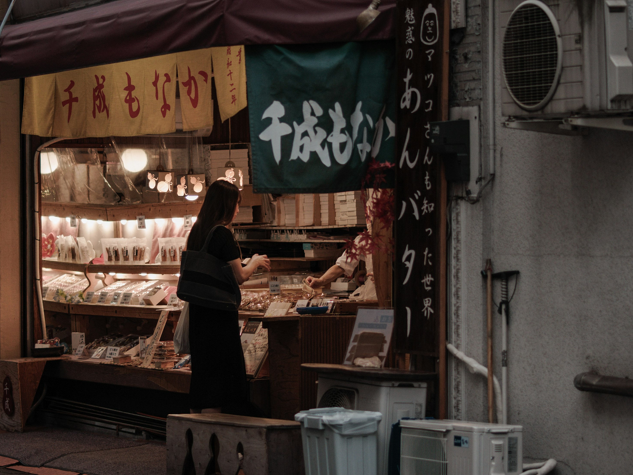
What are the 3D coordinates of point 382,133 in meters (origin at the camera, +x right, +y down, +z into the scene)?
(0.53, -0.83, 7.63)

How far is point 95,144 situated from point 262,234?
241 cm

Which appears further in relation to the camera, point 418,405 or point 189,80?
point 189,80

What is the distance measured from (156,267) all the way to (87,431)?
211cm

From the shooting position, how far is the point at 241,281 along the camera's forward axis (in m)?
8.28

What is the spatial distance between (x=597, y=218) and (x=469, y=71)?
1513 mm

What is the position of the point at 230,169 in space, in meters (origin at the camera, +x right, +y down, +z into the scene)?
(-1.02, -0.81, 11.37)

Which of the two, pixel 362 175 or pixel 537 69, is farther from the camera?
pixel 362 175

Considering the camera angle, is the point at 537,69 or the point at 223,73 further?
the point at 223,73

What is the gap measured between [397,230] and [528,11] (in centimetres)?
207

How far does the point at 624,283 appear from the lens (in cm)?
636

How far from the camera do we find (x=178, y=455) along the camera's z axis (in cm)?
763

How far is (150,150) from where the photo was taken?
1177 centimetres

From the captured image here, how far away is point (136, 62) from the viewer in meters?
9.99

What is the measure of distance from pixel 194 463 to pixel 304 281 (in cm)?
386

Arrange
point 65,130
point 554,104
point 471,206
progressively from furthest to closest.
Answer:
point 65,130 > point 471,206 > point 554,104

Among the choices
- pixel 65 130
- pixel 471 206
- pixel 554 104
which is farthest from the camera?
pixel 65 130

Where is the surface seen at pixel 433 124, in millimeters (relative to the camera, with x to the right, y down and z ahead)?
(867, -837, 7090)

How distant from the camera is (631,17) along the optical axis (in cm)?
602

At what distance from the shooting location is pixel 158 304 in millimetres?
10980

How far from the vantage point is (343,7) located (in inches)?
292

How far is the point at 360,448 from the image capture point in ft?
21.4

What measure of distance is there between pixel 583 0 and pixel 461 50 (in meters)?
1.44
